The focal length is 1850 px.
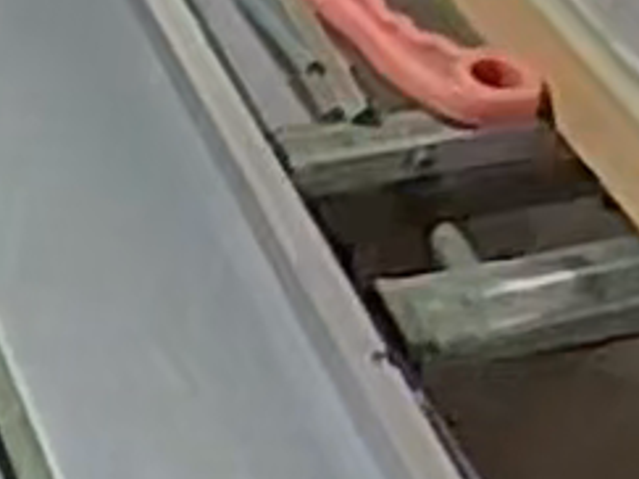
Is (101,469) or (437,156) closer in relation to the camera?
(101,469)

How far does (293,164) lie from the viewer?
0.77 m

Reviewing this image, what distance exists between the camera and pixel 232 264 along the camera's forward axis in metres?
0.70

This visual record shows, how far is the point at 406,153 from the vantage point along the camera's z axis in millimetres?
775

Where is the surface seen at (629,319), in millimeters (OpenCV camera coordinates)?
(128, 33, 777)

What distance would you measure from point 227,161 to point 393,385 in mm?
132

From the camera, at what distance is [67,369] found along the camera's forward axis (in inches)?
26.34

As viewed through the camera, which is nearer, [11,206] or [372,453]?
[372,453]

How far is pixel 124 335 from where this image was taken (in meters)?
0.68

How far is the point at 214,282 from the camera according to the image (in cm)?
69.9

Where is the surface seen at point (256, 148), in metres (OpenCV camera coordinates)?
(-0.026, -0.037, 0.750)

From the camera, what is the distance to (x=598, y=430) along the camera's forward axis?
1377 millimetres

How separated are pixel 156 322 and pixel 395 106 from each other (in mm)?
167

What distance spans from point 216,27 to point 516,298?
175 millimetres

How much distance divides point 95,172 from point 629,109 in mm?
221

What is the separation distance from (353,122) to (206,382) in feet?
0.53

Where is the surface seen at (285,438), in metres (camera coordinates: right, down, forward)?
(-0.012, 0.070, 0.655)

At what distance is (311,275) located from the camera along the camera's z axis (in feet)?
2.29

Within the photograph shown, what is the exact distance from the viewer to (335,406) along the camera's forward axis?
0.66 m

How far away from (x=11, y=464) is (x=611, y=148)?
0.941 ft
